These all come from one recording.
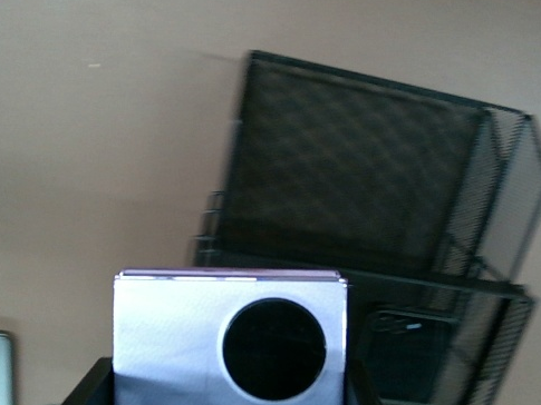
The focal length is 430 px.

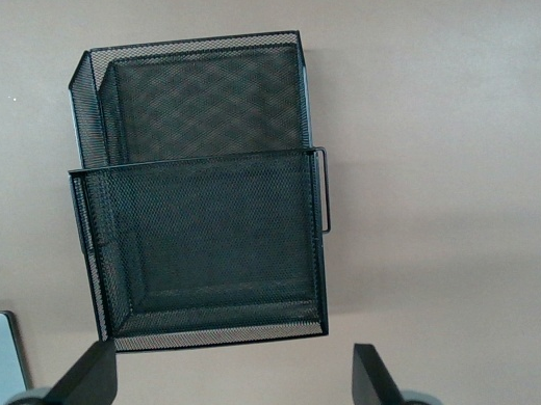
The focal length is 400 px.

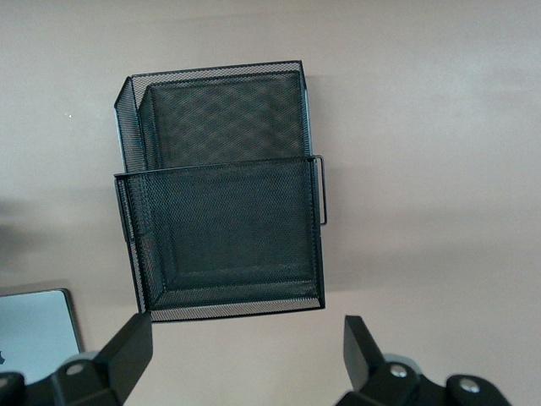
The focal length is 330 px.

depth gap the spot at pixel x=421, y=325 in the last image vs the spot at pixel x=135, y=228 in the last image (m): 0.16
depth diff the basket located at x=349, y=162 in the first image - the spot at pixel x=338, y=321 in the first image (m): 0.30
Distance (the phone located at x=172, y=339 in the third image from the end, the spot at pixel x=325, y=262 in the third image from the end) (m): 0.19
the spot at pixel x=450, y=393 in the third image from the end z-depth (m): 0.39
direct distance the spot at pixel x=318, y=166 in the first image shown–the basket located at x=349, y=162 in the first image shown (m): 0.03
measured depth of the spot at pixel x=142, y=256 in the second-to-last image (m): 0.56
